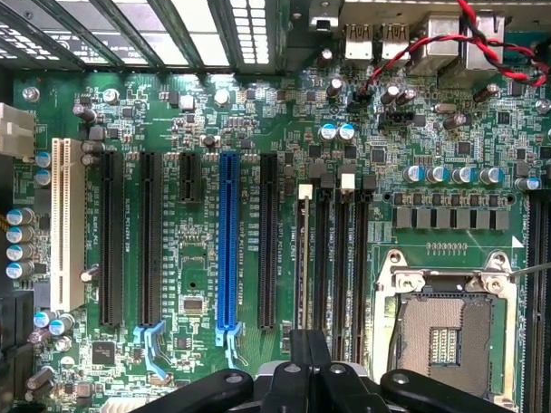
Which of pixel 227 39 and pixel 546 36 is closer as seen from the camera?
pixel 227 39

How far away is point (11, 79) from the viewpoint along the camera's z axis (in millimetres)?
188

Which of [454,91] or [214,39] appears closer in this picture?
[214,39]

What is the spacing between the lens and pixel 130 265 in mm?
189

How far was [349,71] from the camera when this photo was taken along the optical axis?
188mm

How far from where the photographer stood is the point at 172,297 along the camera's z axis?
191mm

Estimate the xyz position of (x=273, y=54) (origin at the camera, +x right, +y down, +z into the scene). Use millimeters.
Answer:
(-1, -71, 166)

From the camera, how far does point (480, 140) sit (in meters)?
0.189

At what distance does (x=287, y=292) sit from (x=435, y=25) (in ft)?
0.483

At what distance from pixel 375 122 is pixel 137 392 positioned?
0.635 ft

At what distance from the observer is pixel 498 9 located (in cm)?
15.5

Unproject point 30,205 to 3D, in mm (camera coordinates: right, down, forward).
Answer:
(-130, -1, 189)

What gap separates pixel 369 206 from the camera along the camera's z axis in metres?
0.189

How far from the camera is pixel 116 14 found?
133 millimetres

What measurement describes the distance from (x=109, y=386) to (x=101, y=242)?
0.079 metres

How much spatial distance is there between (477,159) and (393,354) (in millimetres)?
114

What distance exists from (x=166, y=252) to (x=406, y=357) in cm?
14.1

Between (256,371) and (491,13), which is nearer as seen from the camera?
(491,13)

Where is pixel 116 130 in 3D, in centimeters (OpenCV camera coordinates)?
(-8.4, -4.0, 18.8)

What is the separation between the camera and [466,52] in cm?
15.9

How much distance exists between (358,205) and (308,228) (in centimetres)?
2.9
